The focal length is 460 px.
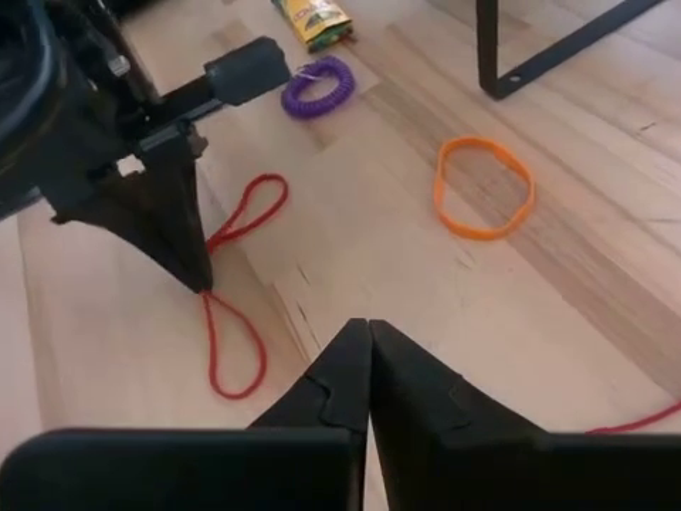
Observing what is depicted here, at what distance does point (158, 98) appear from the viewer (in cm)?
21.3

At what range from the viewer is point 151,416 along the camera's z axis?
22.2 cm

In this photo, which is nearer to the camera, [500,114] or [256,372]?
[256,372]

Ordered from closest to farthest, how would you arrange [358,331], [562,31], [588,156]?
[358,331], [588,156], [562,31]

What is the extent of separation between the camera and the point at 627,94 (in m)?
0.25

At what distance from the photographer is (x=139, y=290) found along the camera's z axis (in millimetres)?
267

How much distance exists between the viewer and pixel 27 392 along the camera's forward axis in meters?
0.25

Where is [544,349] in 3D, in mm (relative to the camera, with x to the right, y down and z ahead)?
(85, 39, 192)

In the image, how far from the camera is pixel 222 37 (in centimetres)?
39.5

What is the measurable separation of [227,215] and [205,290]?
0.05 meters

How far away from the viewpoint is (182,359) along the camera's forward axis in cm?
23.5

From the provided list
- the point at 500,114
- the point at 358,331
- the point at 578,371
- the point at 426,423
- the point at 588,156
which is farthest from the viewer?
the point at 500,114

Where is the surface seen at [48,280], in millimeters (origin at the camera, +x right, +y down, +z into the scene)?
(-189, 16, 291)

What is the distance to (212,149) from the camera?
31.7 centimetres

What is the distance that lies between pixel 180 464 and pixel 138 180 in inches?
8.24

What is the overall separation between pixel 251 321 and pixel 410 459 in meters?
0.17

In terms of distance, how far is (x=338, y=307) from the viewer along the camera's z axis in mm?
227

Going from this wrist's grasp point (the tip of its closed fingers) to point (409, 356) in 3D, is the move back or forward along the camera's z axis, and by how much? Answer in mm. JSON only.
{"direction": "back", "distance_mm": 26}

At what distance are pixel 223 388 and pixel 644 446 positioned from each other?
0.21m

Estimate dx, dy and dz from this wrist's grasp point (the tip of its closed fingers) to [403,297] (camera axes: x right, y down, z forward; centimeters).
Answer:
(2.2, 0.1, 11.2)

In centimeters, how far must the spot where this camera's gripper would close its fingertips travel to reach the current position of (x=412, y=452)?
4.2

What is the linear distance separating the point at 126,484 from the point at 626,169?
0.25m

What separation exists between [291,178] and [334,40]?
0.13 m

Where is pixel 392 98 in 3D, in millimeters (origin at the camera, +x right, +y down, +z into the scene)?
(33, -101, 297)

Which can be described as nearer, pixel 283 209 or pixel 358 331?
pixel 358 331

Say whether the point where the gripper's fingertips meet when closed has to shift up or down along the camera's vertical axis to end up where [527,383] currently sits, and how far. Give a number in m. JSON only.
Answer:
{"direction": "down", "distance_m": 0.033}
